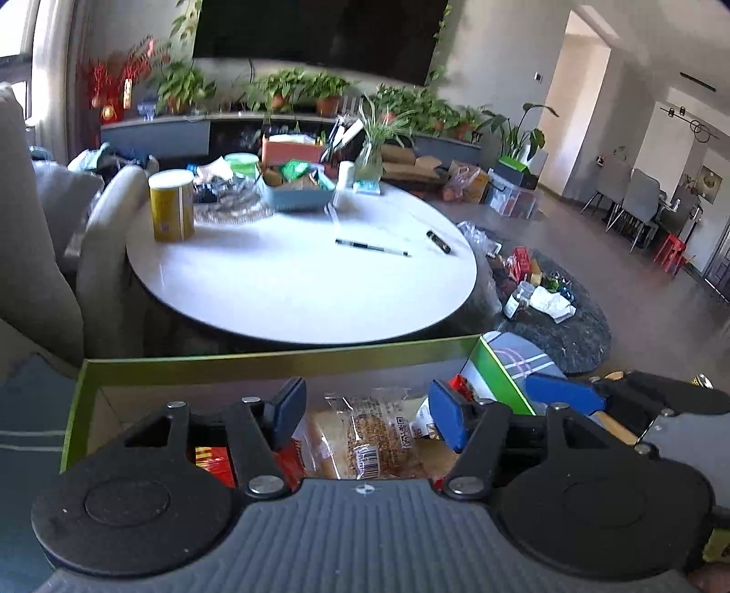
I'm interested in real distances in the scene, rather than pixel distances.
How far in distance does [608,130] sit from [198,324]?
447.2 centimetres

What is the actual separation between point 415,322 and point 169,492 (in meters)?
0.454

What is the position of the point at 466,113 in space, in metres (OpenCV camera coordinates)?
(0.757, -1.416, 2.184)

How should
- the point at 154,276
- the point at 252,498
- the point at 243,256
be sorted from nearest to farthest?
the point at 252,498 < the point at 154,276 < the point at 243,256

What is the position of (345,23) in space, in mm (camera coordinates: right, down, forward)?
(-114, -1679, 1534)

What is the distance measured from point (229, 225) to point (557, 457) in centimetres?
64.6

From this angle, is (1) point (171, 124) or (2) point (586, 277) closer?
(1) point (171, 124)

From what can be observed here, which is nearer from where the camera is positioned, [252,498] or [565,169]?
[252,498]

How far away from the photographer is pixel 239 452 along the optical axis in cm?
7.1

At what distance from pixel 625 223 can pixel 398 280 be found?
4004 mm

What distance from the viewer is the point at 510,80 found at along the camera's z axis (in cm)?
219.3

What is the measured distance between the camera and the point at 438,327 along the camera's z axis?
545mm

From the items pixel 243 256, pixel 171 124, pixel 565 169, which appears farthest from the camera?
pixel 565 169

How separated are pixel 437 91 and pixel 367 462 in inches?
100.93

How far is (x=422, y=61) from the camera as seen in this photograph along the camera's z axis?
1.877 m

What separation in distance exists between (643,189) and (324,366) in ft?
12.527

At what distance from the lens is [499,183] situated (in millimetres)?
2229

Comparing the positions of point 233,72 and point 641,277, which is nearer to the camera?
point 233,72

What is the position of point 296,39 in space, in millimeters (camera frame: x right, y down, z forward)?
(-390, -1530, 1517)

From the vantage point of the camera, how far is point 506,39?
1923mm

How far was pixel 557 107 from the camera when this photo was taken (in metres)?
2.796

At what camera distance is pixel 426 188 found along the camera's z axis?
6.826ft

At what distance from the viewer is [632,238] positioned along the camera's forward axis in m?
3.028
